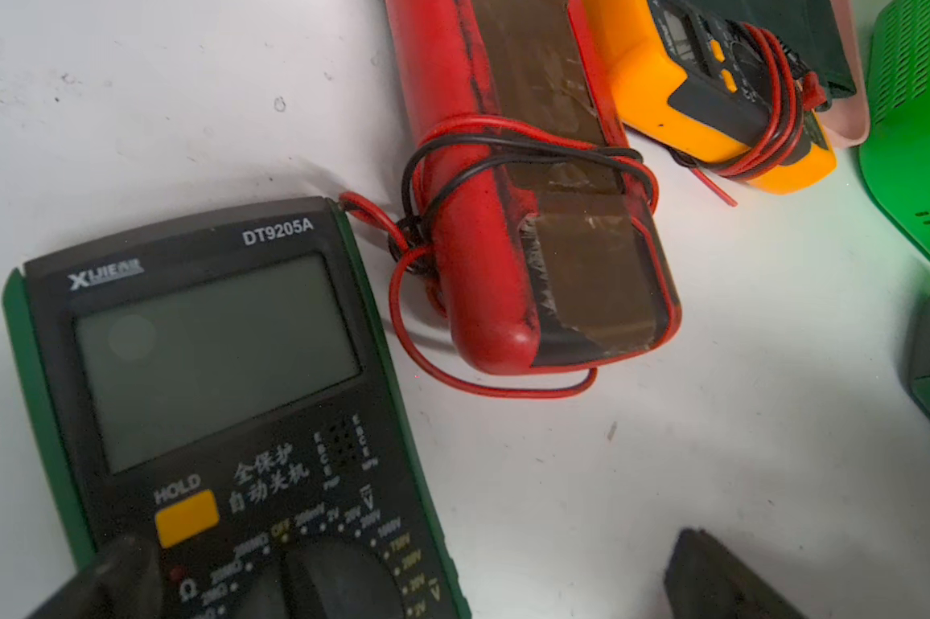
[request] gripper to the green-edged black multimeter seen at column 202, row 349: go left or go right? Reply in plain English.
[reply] Relative to my fingers, the green-edged black multimeter seen at column 202, row 349 is on my left.
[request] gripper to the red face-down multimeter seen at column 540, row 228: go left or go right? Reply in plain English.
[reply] Relative to my fingers, the red face-down multimeter seen at column 540, row 228 is on my right.
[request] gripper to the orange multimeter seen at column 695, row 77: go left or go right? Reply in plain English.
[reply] Relative to my fingers, the orange multimeter seen at column 695, row 77 is on my right.
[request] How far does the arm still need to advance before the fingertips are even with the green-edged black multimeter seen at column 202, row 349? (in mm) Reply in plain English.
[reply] The along-axis distance from the fingertips to the green-edged black multimeter seen at column 202, row 349 works out to 48 millimetres.
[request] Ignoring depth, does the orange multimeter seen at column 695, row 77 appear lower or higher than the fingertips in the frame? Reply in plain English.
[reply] In the frame, the orange multimeter seen at column 695, row 77 appears higher than the fingertips.
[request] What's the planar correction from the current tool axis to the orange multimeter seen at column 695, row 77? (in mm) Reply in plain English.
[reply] The alignment correction needed for the orange multimeter seen at column 695, row 77 in the gripper frame is 110 millimetres to the right and 49 millimetres up.
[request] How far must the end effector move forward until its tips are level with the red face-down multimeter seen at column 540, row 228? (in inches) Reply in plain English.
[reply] The axial distance from the jaws to the red face-down multimeter seen at column 540, row 228 is 3.4 inches.
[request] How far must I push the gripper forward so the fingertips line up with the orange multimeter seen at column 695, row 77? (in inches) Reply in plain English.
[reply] Projected onto the approach axis, the distance from the fingertips to the orange multimeter seen at column 695, row 77 comes to 6.2 inches.
